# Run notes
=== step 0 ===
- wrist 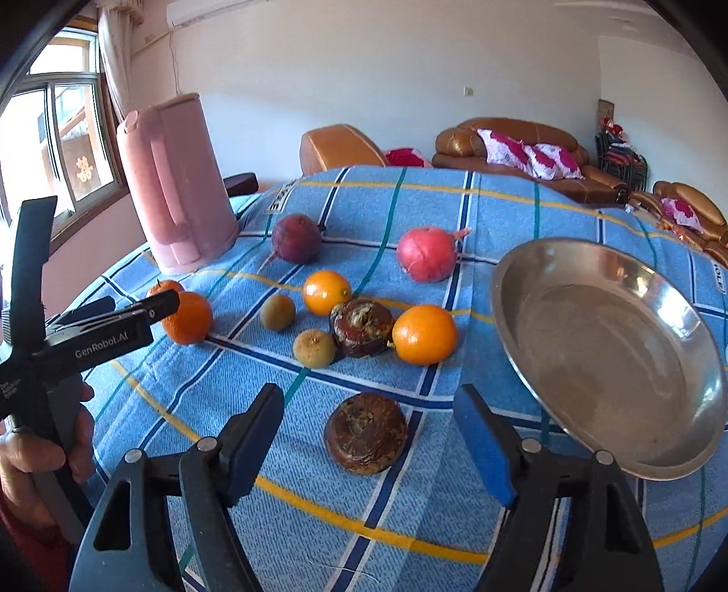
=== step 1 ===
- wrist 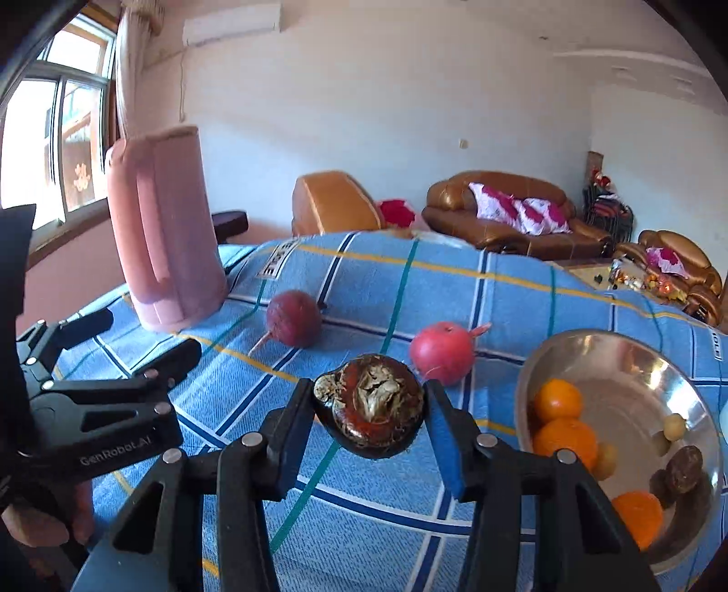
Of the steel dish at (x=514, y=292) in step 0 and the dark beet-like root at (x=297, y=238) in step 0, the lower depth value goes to the steel dish.
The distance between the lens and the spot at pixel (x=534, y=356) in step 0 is 0.17 metres.
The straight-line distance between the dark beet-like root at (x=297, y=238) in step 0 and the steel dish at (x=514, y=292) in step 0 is 0.20 metres.
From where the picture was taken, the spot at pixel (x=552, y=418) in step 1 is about 0.15 metres away.
